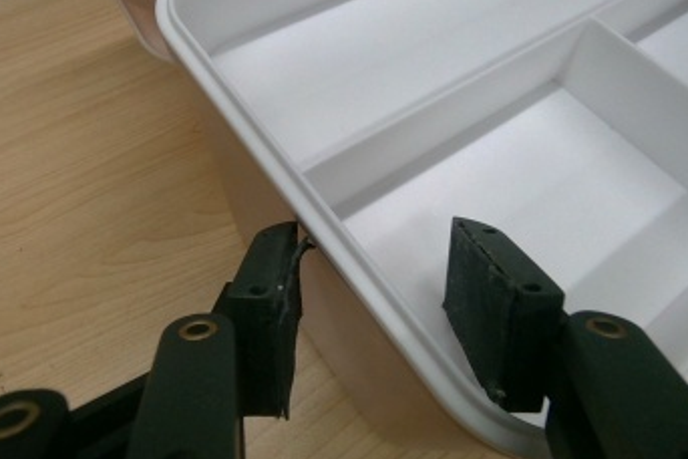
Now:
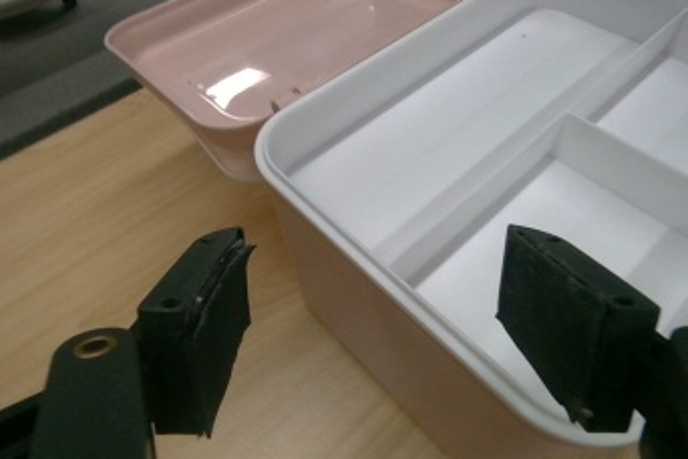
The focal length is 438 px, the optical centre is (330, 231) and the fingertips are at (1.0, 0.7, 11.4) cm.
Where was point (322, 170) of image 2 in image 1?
[257, 57]
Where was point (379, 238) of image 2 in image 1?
[309, 153]
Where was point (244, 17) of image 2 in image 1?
out of view
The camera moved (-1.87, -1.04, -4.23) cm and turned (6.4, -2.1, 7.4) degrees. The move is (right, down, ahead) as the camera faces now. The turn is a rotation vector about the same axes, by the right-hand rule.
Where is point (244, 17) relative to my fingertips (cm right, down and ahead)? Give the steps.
In image 1: out of view, so can't triangulate
Depth by eye: about 30.2 cm
Right of the camera: about -6.0 cm
Down from the camera: about -14.9 cm
Offset = (right, down, depth) - fingertips = (-6.0, -14.9, 30.2) - (1.0, 0.7, 11.4) = (-7.0, -15.6, 18.8) cm
Between the fingers? no
